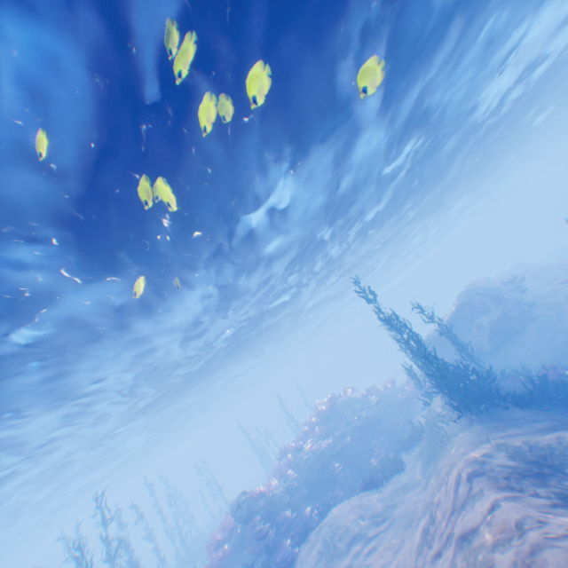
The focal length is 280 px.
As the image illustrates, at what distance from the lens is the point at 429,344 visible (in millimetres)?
22516

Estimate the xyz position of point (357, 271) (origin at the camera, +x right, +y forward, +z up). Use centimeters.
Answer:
(819, 3178, 144)

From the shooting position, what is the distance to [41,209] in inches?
263

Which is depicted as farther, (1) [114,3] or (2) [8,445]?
(2) [8,445]

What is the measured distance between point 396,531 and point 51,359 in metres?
14.0

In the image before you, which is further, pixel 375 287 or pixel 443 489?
pixel 375 287

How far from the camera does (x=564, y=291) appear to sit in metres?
17.9

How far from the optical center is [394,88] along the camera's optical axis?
35.8 feet

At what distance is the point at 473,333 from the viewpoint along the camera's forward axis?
65.0 ft

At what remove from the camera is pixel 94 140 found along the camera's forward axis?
6.23 metres

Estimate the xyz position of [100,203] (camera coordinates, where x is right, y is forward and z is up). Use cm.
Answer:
(-482, 746, 211)

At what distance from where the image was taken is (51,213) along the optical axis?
22.6 feet

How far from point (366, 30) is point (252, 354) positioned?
30191mm

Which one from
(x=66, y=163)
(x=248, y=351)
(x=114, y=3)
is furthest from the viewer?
(x=248, y=351)

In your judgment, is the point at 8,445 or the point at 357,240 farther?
the point at 357,240

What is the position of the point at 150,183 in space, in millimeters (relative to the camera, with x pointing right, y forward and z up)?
(-2388, 5078, 1801)

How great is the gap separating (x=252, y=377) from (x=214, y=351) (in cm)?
2627

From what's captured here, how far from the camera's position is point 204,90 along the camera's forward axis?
678cm

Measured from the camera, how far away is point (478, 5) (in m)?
10.1

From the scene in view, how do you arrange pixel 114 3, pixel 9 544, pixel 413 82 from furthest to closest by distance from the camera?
pixel 9 544 > pixel 413 82 > pixel 114 3

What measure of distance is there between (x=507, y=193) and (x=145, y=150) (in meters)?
73.0

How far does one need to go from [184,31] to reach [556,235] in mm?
85881

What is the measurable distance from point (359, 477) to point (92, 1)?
74.1 feet
